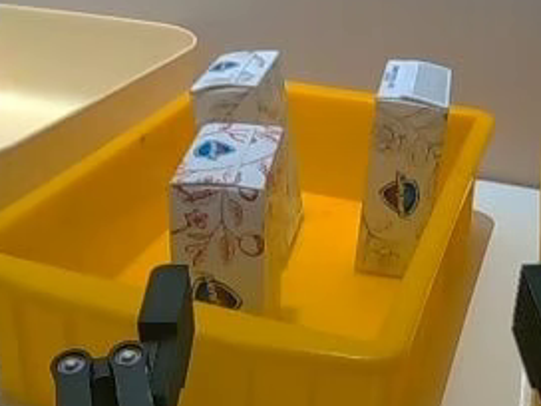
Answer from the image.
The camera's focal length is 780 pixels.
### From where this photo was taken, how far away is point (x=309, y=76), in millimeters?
549 mm.

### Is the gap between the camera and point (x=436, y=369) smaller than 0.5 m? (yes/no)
Yes.

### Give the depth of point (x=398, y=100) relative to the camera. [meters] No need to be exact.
0.36 m.

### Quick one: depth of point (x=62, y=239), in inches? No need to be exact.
14 in.

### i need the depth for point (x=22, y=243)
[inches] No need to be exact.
13 in.

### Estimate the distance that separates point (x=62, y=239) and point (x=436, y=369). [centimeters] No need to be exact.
18 cm.

